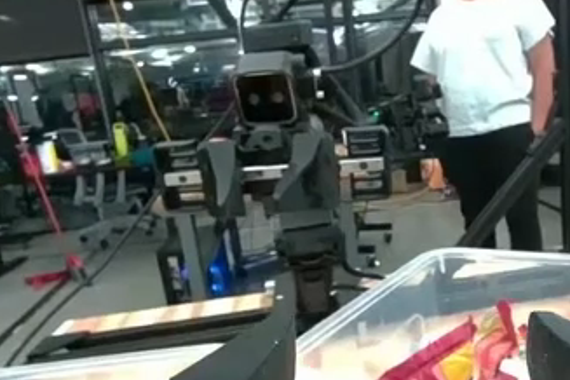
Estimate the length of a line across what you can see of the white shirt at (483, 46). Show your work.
True span ≈ 49.1 cm
Endpoints: (468, 1), (511, 124)
Span in the image = √((511 − 468)² + (124 − 1)²) = 130 px
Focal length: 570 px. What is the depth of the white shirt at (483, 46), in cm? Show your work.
Distance = focal length × true span ÷ span in the image = 570 × 49.1 ÷ 130 = 215.3 cm
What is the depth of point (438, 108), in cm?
227.8
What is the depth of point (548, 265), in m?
0.495
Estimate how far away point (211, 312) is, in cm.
86.0
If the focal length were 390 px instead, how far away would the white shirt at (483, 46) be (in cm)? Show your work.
Distance = focal length × true span ÷ span in the image = 390 × 49.1 ÷ 130 = 147.3 cm
